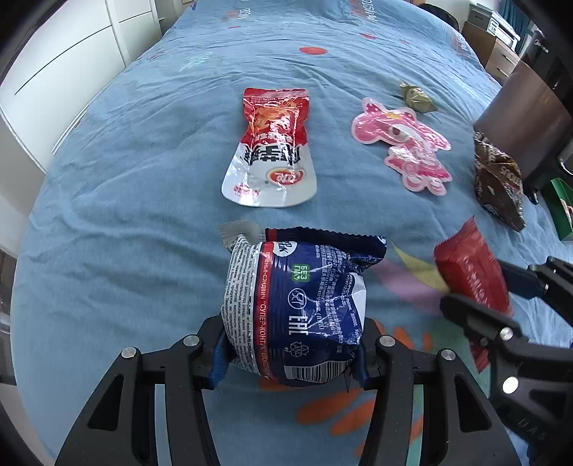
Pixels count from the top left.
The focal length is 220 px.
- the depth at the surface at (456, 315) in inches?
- 3.4 inches
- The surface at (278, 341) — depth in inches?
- 2.8 inches
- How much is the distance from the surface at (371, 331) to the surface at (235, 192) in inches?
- 4.3 inches
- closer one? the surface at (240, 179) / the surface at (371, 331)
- The surface at (371, 331)
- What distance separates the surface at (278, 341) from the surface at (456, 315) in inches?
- 3.6 inches
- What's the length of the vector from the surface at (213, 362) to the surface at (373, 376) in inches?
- 2.2 inches
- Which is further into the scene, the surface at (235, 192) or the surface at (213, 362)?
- The surface at (235, 192)
